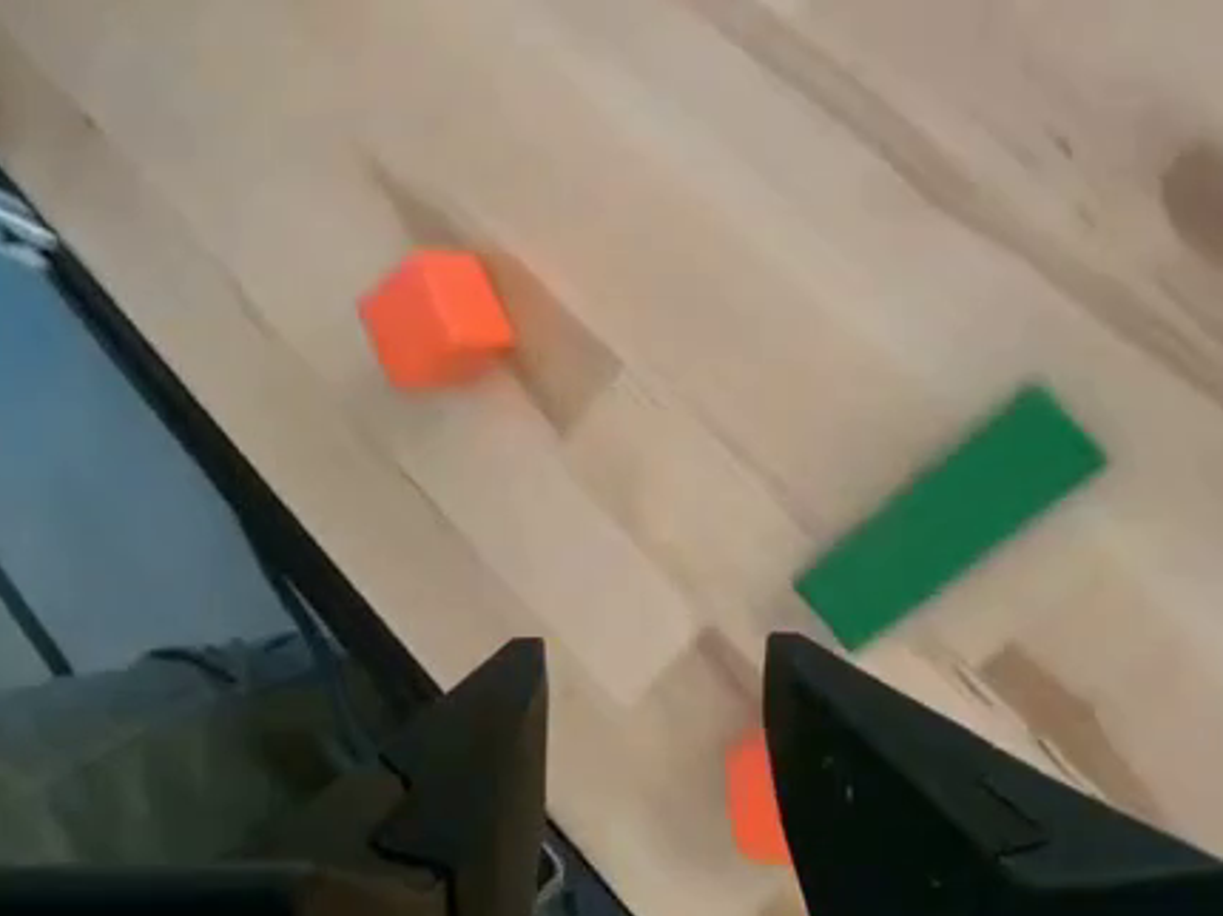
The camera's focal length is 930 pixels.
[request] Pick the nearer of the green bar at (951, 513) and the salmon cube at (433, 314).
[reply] The green bar
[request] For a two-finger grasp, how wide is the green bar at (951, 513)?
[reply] 1.0 in
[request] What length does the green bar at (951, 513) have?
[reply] 3.1 in
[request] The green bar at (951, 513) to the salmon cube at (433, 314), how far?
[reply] 5.9 in
